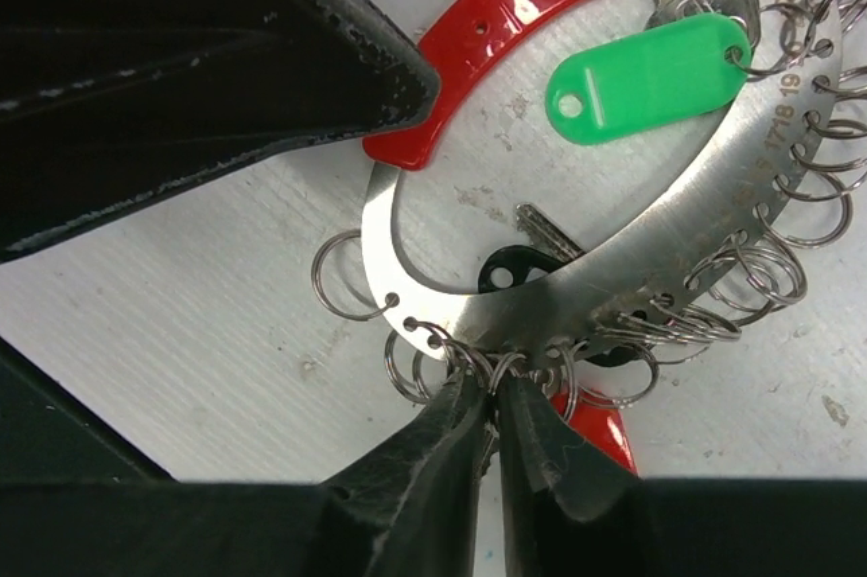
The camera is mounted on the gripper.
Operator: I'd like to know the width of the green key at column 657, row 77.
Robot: 0.9in
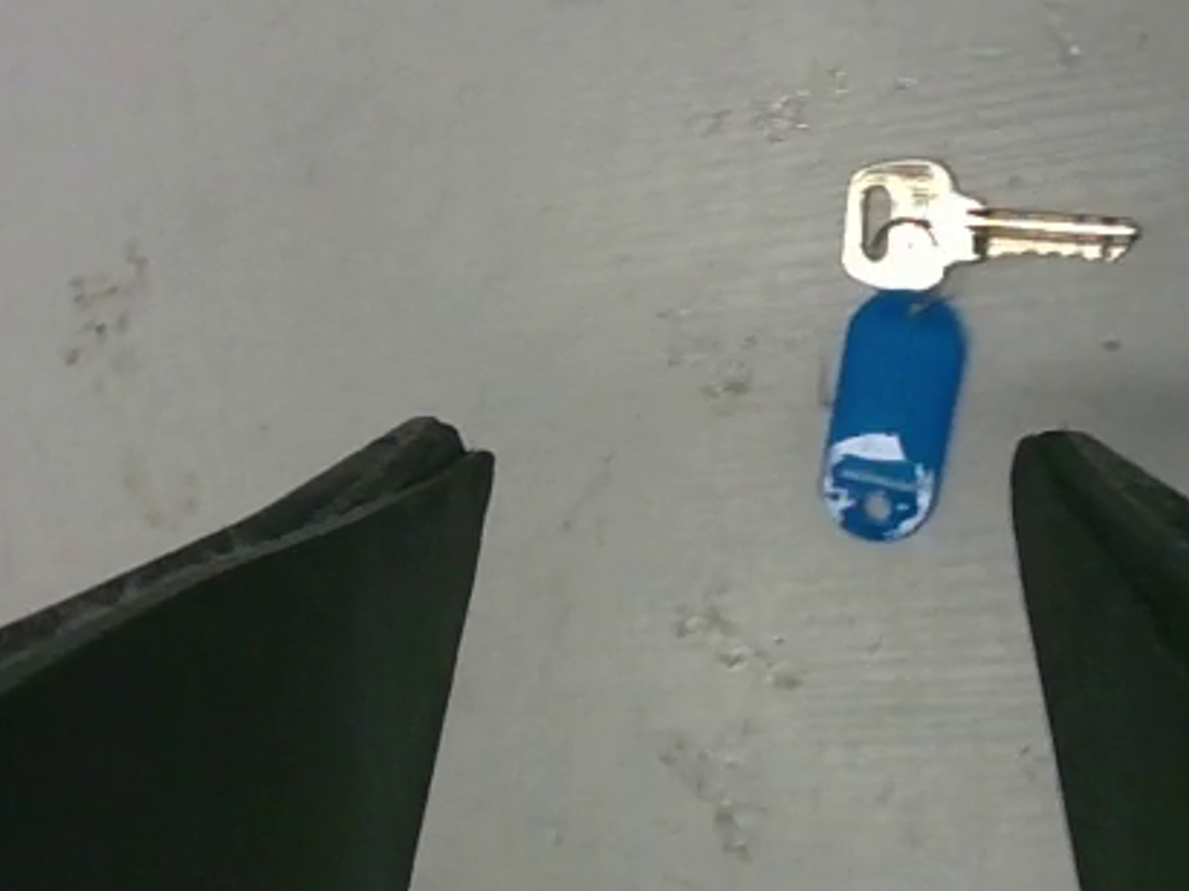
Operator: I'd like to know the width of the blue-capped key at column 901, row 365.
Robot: 0.9in
